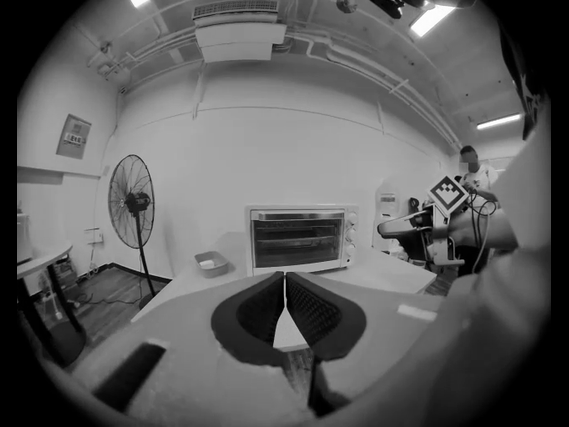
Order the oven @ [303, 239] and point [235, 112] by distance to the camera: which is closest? the oven @ [303, 239]
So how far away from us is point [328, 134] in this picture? 4.4 feet
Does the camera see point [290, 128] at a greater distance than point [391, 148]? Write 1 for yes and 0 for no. 0
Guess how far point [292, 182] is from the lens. 4.2 feet
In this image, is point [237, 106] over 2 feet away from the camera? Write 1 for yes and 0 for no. 1
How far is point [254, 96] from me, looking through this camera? 3.9 feet
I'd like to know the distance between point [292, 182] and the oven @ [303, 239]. 3.0 feet
